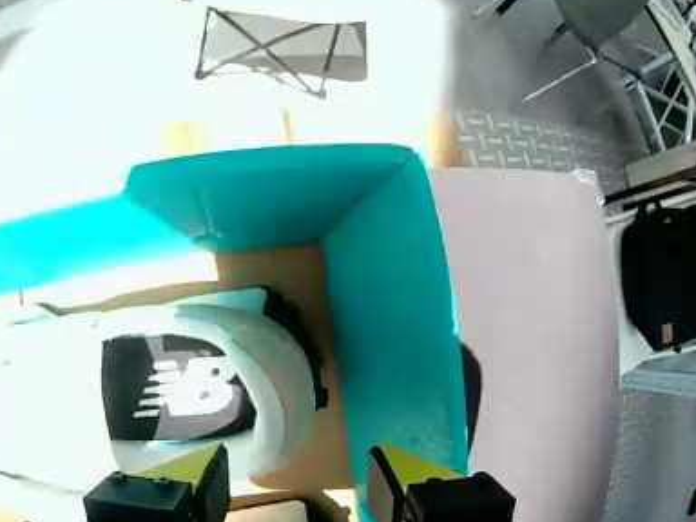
How far from the camera would you say the surface at (x=497, y=138) is? Tell me briefly.
Approximately 1.328 m.
Which is the far one, the surface at (x=421, y=403) or the surface at (x=49, y=367)? Tell me briefly.
The surface at (x=49, y=367) is the more distant one.
dist the surface at (x=145, y=229) to the surface at (x=368, y=361)? Tell me briefly.
Around 0.123 m, point to point.
Pick the nearer of the surface at (x=113, y=55) and the surface at (x=145, y=229). Tell me briefly.
That's the surface at (x=145, y=229).
If I'm looking through this camera, how far away is the surface at (x=89, y=332)? Tell me briefly.
Around 0.169 m.
